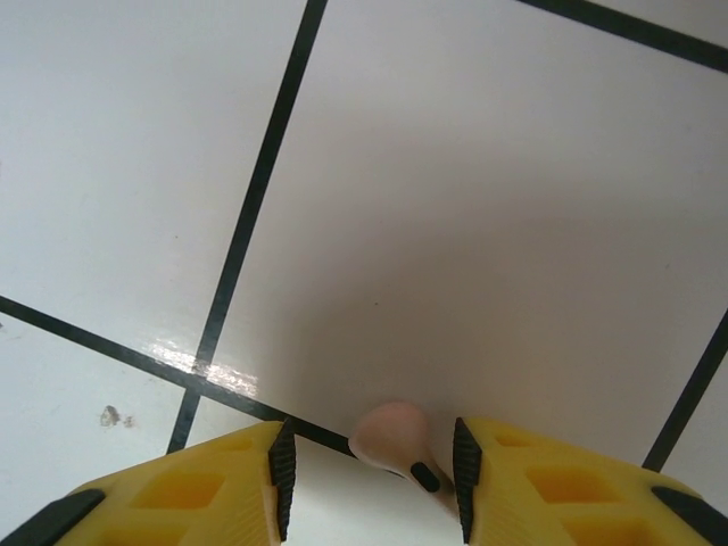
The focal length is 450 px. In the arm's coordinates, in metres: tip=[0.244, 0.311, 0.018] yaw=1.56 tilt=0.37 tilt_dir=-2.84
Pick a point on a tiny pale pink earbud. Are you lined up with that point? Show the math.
Tiny pale pink earbud: at (393, 435)
Going straight down, the gripper lands at: (373, 442)
Error right in the picture ≈ 0.004 m
Error up in the picture ≈ 0.001 m
Picture right, in the arm's axes = (cos(yaw), sin(yaw)) = (cos(1.56), sin(1.56)) = (0.011, 1.000)
Picture up, in the arm's axes = (-sin(yaw), cos(yaw)) = (-1.000, 0.011)
Move = error right × picture right + error up × picture up = 0.004 × (0.011, 1.000) + 0.001 × (-1.000, 0.011) = (-0.001, 0.004) m
Goal = tip + move = (0.244, 0.311) + (-0.001, 0.004) = (0.243, 0.315) m
Length of the move = √((-0.001)² + 0.004²) = 0.004 m
Lined up (within 0.02 m)? 0.004 < 0.02, so yes
